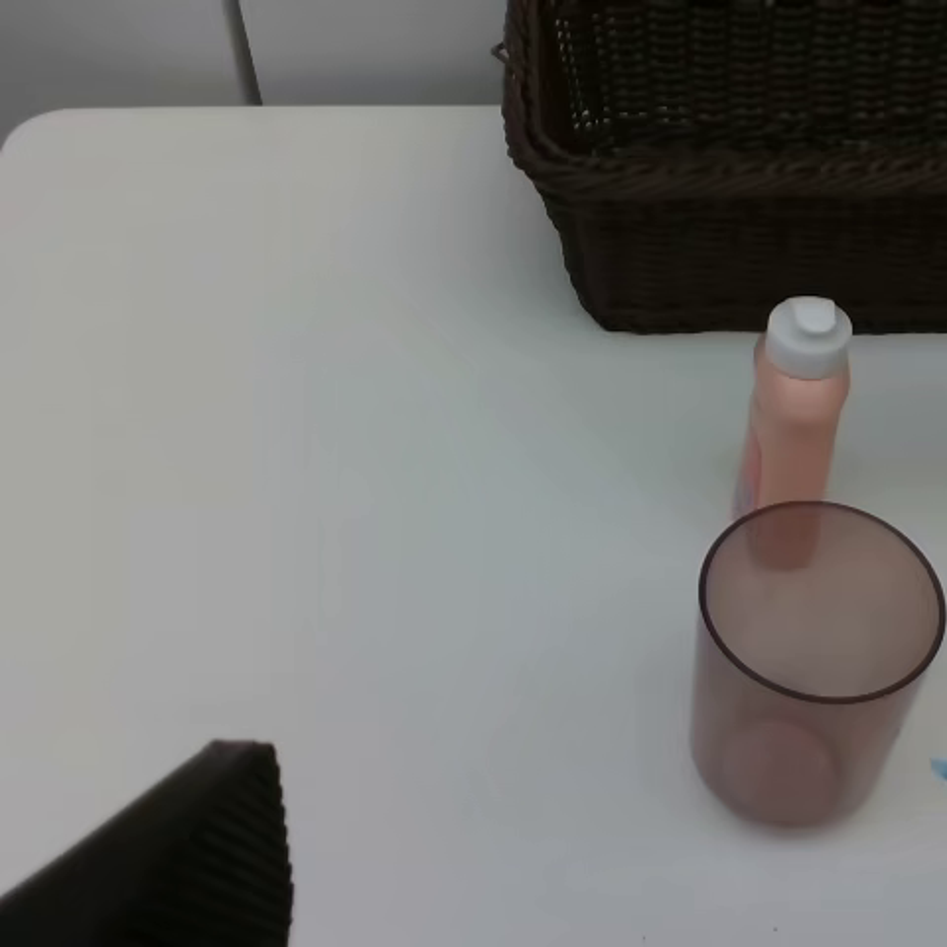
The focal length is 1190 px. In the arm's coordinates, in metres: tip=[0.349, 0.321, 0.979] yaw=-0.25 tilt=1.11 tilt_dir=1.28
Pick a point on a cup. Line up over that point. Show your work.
Cup: at (817, 661)
Going straight down, the gripper lands: below the image
Gap right in the image ≈ 0.072 m
Gap up in the image ≈ 0.144 m
Image right, in the arm's axes = (cos(yaw), sin(yaw)) = (cos(-0.25), sin(-0.25)) = (0.969, -0.247)
Image up, in the arm's axes = (-sin(yaw), cos(yaw)) = (0.247, 0.969)
Move = gap right × image right + gap up × image up = 0.072 × (0.969, -0.247) + 0.144 × (0.247, 0.969) = (0.105, 0.122) m
Goal = tip + move = (0.349, 0.321) + (0.105, 0.122) = (0.454, 0.443) m
Distance to move = √(0.105² + 0.122²) = 0.161 m
Lined up before moving (within 0.02 m)? 0.161 ≥ 0.02, so no
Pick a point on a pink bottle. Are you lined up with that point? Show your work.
Pink bottle: at (796, 425)
Going straight down, the gripper lands: below the image
Gap right in the image ≈ 0.066 m
Gap up in the image ≈ 0.217 m
Image right, in the arm's axes = (cos(yaw), sin(yaw)) = (cos(-0.25), sin(-0.25)) = (0.969, -0.247)
Image up, in the arm's axes = (-sin(yaw), cos(yaw)) = (0.247, 0.969)
Move = gap right × image right + gap up × image up = 0.066 × (0.969, -0.247) + 0.217 × (0.247, 0.969) = (0.118, 0.194) m
Goal = tip + move = (0.349, 0.321) + (0.118, 0.194) = (0.467, 0.515) m
Distance to move = √(0.118² + 0.194²) = 0.227 m
Lined up (within 0.02 m)? 0.227 ≥ 0.02, so no
